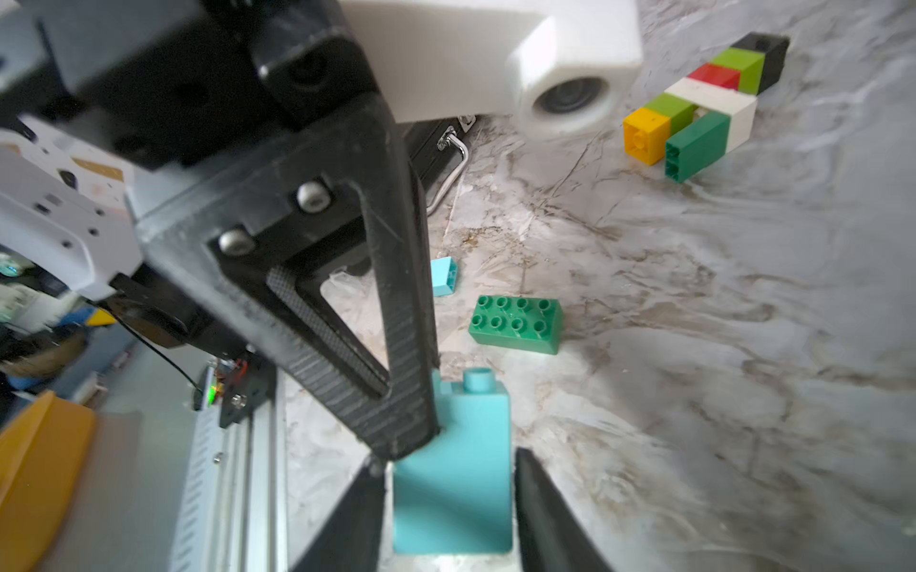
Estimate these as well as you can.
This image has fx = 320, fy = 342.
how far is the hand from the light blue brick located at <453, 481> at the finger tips 1.3 centimeters
